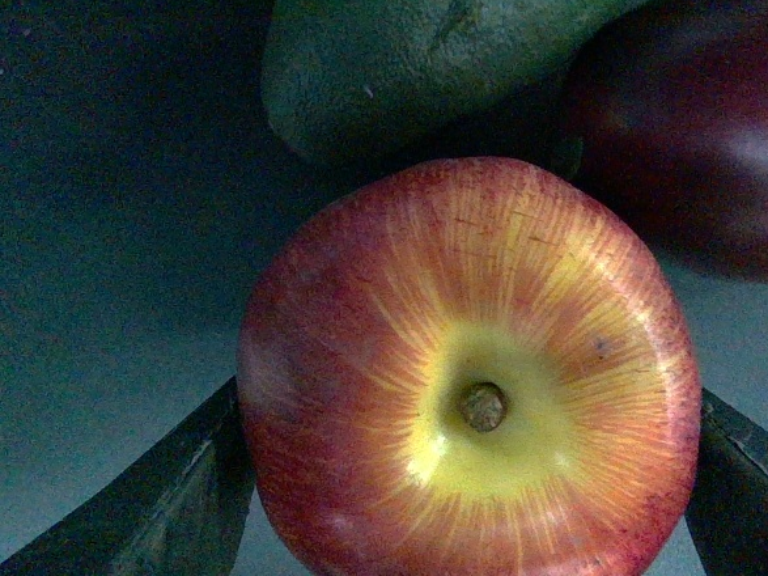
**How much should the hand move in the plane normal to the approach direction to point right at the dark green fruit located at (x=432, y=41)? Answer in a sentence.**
It's 0.006 meters left and 0.058 meters up.

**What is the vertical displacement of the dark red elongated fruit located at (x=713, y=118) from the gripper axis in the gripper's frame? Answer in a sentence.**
That's 0.047 meters up, gripper frame.

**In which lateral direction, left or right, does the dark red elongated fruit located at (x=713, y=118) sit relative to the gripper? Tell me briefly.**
My answer: right.

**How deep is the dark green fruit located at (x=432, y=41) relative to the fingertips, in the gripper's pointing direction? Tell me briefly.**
0.025 meters in the pointing direction.

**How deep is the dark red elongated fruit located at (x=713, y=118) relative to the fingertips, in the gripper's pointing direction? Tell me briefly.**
0.015 meters.

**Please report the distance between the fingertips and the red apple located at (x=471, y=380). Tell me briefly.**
My estimate: 0.031 meters.

